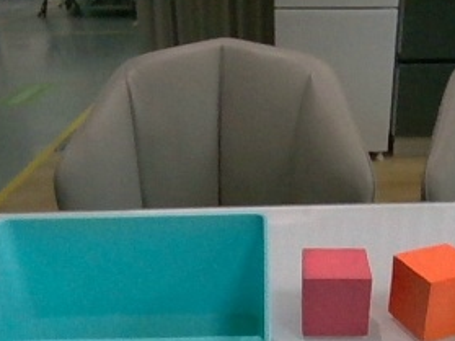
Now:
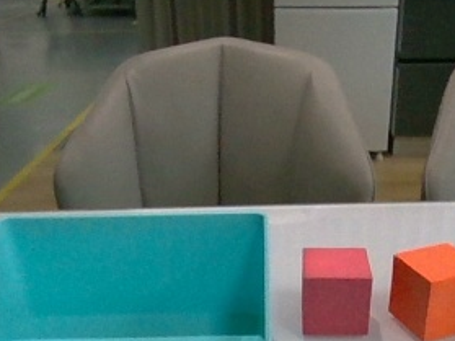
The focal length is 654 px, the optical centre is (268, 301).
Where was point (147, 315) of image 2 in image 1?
[147, 316]
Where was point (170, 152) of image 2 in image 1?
[170, 153]
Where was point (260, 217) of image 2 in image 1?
[259, 218]
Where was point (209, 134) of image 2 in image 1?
[209, 135]
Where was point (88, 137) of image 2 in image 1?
[89, 138]
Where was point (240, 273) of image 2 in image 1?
[240, 274]
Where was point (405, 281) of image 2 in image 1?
[404, 282]
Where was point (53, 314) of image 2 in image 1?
[53, 314]
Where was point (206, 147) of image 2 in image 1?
[206, 148]
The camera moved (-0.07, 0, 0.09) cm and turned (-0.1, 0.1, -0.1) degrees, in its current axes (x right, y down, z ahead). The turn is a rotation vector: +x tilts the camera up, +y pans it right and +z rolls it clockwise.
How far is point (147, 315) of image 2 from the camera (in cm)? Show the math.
In image 1: (147, 316)
Lens distortion: small
With the camera's turn undone = (147, 316) rotated by (0.1, -0.1, 0.1) degrees = (146, 315)
Disparity in x = 146 - 147 = -1 px, too small to triangulate
Depth ≈ 60.5 cm
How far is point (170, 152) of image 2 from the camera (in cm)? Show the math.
In image 1: (170, 153)
Lens distortion: small
With the camera's turn undone = (170, 153) rotated by (0.1, -0.1, 0.1) degrees = (169, 152)
Disparity in x = 169 - 170 = -1 px, too small to triangulate
Depth ≈ 101.5 cm
